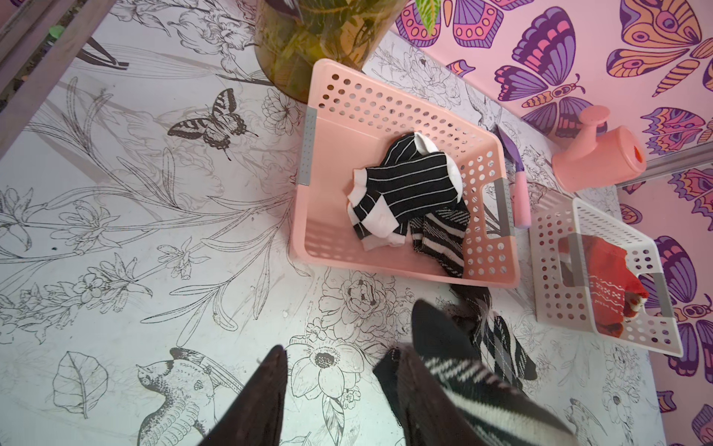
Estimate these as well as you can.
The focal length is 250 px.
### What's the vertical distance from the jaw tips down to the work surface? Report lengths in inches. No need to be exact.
8 inches

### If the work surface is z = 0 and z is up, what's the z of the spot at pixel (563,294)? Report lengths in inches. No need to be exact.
2 inches

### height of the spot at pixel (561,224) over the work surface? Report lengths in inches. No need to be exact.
2 inches

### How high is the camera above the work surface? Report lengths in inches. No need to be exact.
11 inches

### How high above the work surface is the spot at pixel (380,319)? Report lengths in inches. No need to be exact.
0 inches

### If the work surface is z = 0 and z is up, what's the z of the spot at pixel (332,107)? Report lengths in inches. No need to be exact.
1 inch

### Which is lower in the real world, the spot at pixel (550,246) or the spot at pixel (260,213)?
the spot at pixel (260,213)

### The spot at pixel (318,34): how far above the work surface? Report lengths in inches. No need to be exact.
4 inches

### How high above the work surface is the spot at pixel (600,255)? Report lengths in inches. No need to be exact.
3 inches

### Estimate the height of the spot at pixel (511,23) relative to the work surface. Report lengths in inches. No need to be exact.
4 inches

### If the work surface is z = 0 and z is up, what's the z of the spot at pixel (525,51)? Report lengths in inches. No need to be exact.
3 inches

